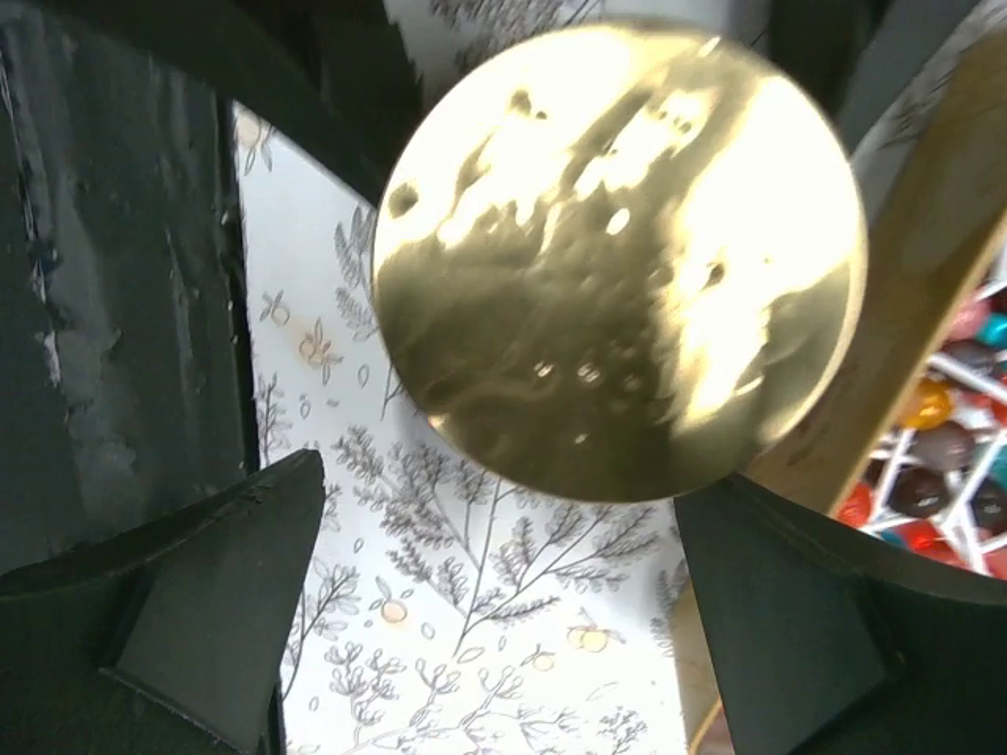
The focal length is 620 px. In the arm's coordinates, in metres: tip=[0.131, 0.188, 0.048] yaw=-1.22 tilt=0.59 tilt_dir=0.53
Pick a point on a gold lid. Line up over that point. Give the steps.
Gold lid: at (622, 260)
Where the gripper would land: (515, 412)
Gap right in the image ≈ 0.025 m
Gap up in the image ≈ 0.051 m
Image right, in the arm's axes = (cos(yaw), sin(yaw)) = (cos(-1.22), sin(-1.22)) = (0.344, -0.939)
Image up, in the arm's axes = (-sin(yaw), cos(yaw)) = (0.939, 0.344)
Move = gap right × image right + gap up × image up = 0.025 × (0.344, -0.939) + 0.051 × (0.939, 0.344) = (0.056, -0.006) m
Target = tip + move = (0.131, 0.188) + (0.056, -0.006) = (0.187, 0.182) m
Length of the move = √(0.056² + (-0.006)²) = 0.056 m
Lined up before moving (within 0.02 m)? 0.056 ≥ 0.02, so no
